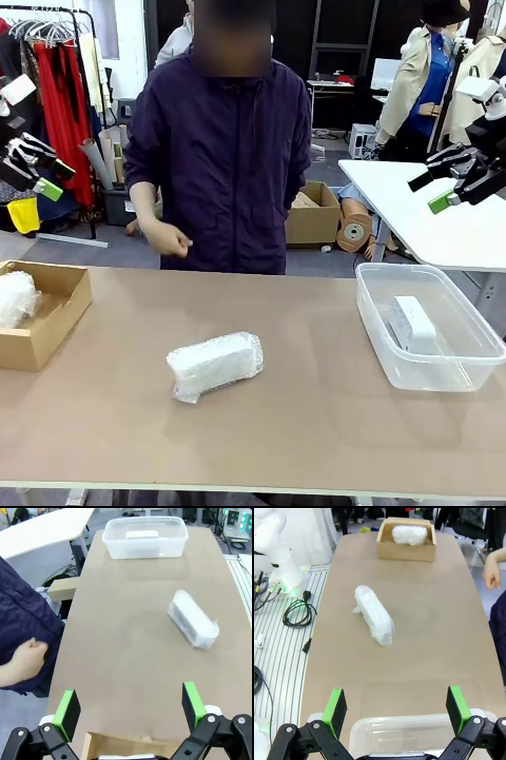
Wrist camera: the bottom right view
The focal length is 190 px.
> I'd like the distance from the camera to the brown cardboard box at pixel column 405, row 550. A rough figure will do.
about 0.73 m
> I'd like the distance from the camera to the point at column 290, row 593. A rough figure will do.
about 0.90 m
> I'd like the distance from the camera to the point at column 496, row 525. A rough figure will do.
about 1.80 m
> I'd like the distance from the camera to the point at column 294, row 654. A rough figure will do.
about 0.74 m
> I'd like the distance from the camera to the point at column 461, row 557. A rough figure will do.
about 0.78 m
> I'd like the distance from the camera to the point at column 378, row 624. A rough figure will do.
about 0.52 m
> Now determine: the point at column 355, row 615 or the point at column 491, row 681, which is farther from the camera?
the point at column 355, row 615
